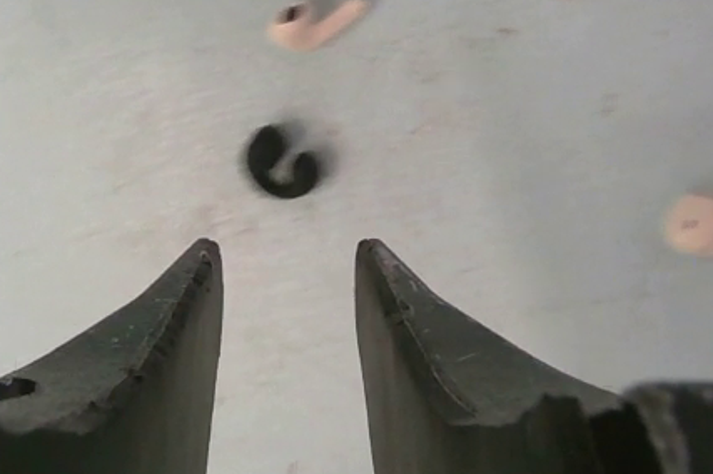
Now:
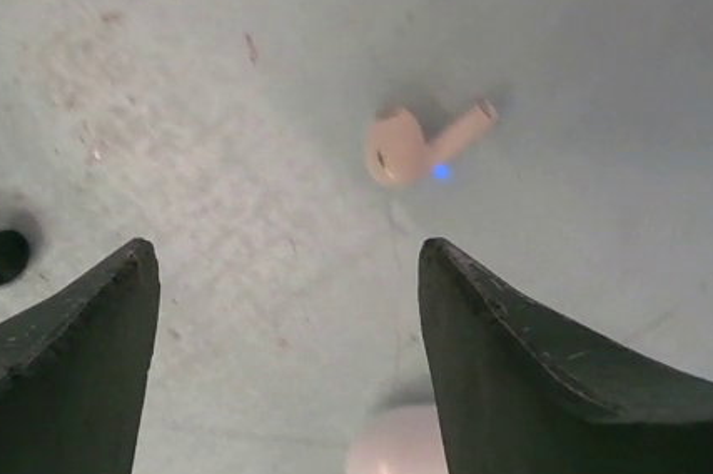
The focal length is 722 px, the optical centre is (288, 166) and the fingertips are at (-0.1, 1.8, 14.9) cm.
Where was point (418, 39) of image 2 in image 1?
out of view
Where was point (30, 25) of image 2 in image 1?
[433, 7]
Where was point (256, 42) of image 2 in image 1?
[613, 102]
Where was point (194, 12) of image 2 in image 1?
[576, 58]
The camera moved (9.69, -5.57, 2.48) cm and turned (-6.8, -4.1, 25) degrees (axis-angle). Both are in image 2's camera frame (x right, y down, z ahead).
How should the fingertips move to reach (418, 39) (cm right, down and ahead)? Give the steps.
In image 1: out of view, so can't triangulate
Depth by eye ~ 16.8 cm
Right of the camera = (x - centre x) * depth / focal length = (418 - 288) * 16.8 / 722 = 3.0 cm
Down from the camera = (y - centre y) * depth / focal length = (39 - 166) * 16.8 / 722 = -3.0 cm
Offset = (right, down, depth) - fingertips = (3.0, -3.0, 16.8) - (-0.1, 1.8, 14.9) = (3.1, -4.8, 1.9) cm
Between the fingers? no
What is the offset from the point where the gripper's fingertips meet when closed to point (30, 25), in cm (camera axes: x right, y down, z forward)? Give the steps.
In image 1: (433, 7)
Lens distortion: small
With the camera's turn undone = (433, 7) rotated by (6.8, 4.1, -25) degrees = (388, -147)
Disparity in x = 388 - 30 = 358 px
Pixels from centre = 388 - 288 = 100 px
Depth = (focal length * move right - pixels from centre * move ahead) / disparity = (722 * 9.69 - 100 * 2.48) / 358 = (6996.18 - 248) / 358 = 6748.18 / 358 = 18.8 cm
Right of the camera = (x - centre x) * depth / focal length = (30 - 288) * 18.8 / 722 = -6.7 cm
Down from the camera = (y - centre y) * depth / focal length = (25 - 166) * 18.8 / 722 = -3.7 cm
Offset = (right, down, depth) - fingertips = (-6.7, -3.7, 18.8) - (-0.1, 1.8, 14.9) = (-6.6, -5.5, 3.9) cm
Between the fingers? no
